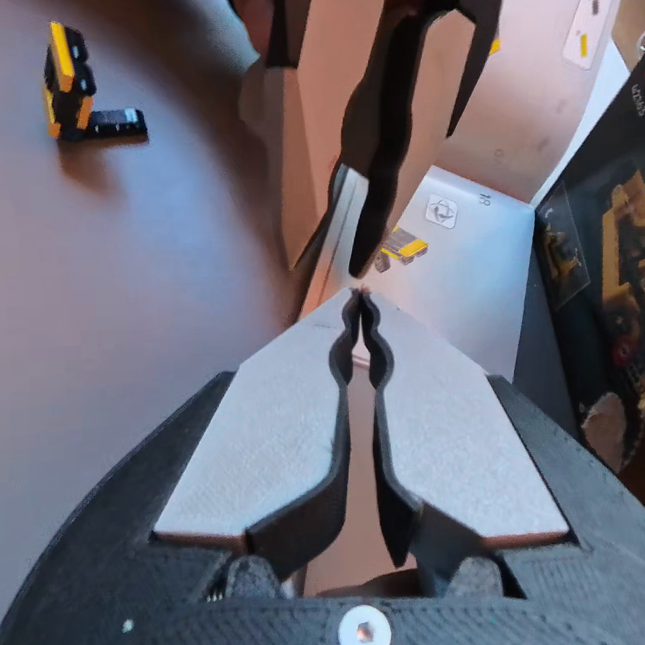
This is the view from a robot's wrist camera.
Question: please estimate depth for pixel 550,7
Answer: I'd say 211 mm.

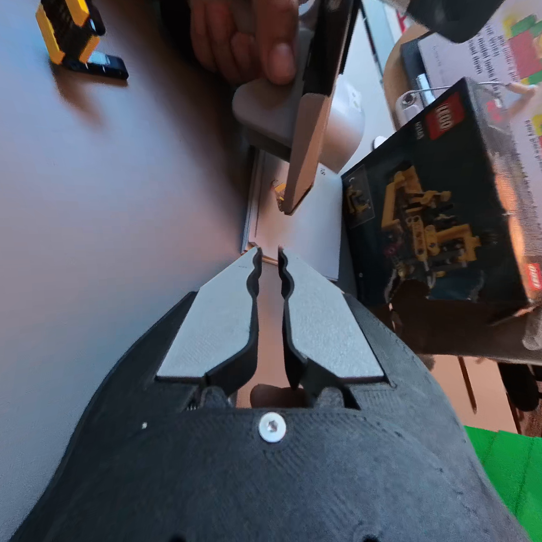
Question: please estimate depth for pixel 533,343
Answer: I'd say 137 mm.

